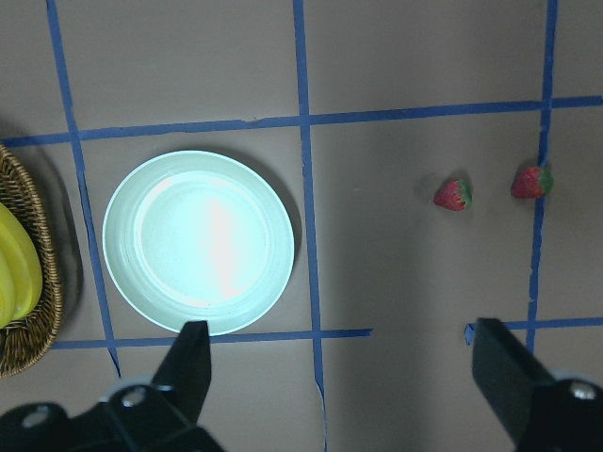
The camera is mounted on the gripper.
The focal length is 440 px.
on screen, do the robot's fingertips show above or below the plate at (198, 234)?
Below
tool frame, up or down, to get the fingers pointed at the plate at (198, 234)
Down
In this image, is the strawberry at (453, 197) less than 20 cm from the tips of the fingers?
No
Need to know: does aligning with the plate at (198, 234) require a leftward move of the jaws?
Yes
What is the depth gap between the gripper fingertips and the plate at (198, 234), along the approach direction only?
30.2 cm
